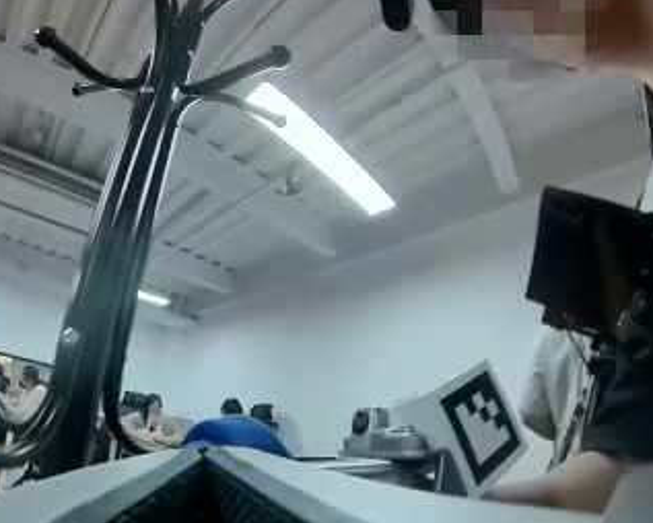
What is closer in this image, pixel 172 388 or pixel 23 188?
pixel 23 188

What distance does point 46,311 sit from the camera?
3.17 meters

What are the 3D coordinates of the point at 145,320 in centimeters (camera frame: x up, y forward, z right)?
(-85.8, 400.6, -264.4)

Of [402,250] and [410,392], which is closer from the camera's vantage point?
[410,392]

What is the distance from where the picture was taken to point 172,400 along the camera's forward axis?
13.251 ft

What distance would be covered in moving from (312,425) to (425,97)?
288.2cm

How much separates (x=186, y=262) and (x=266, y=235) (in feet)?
3.75

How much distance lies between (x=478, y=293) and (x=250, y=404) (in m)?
2.63

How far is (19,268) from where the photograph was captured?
277.6cm

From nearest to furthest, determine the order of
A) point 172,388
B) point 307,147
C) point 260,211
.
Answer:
point 307,147 → point 260,211 → point 172,388

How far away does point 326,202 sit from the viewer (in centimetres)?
306.8

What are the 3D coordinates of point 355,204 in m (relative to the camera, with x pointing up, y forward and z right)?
(0.538, 3.125, 0.282)

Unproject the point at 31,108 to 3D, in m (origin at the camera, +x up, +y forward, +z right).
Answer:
(1.298, 1.541, -2.052)

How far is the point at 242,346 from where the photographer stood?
149.07 inches

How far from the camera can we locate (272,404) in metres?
3.20

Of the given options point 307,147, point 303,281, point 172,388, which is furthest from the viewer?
point 172,388

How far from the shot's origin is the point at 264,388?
3347 mm

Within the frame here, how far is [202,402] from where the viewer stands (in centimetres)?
381.7

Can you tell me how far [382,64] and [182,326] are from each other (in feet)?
13.53

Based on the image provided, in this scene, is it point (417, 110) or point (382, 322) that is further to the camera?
point (382, 322)

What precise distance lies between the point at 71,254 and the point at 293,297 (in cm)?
326.6

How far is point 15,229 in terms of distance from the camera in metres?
2.71

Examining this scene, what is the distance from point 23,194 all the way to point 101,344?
3.05 meters
